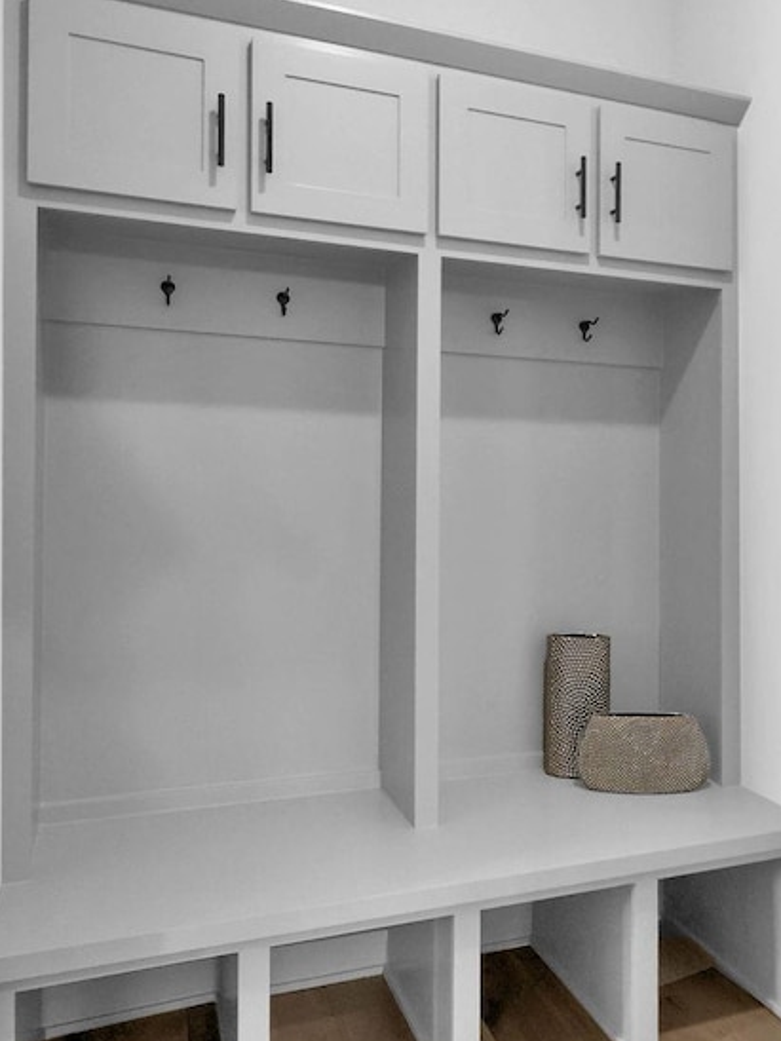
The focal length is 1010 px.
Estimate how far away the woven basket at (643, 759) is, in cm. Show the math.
Endpoints: (576, 756), (710, 756)
Actual size ≈ 30.9 cm
Size in the image = 710 − 576 = 134 px
Depth = focal length × actual size / size in the image = 1010 × 30.9 / 134 = 232.9 cm
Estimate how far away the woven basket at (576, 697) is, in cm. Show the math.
Endpoints: (574, 633), (574, 779)
Actual size ≈ 35.8 cm
Size in the image = 779 − 633 = 146 px
Depth = focal length × actual size / size in the image = 1010 × 35.8 / 146 = 247.7 cm
